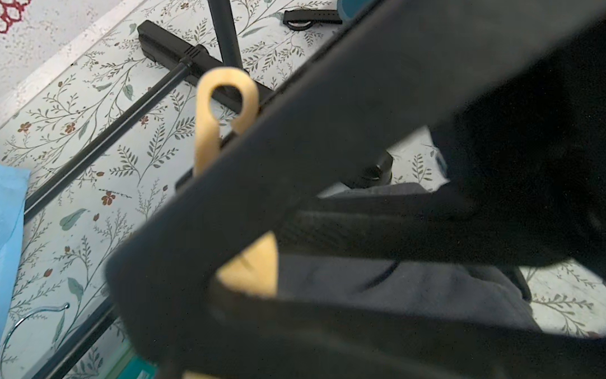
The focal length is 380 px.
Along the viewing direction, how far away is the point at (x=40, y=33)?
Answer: Its depth is about 46.4 cm.
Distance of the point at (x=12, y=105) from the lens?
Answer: Somewhere near 46.9 cm.
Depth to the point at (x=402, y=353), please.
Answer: Around 5.7 cm.
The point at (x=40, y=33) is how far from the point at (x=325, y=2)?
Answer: About 41.6 cm apart.
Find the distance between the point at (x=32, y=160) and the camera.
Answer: 42.5 cm or so.
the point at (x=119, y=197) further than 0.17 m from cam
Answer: Yes.
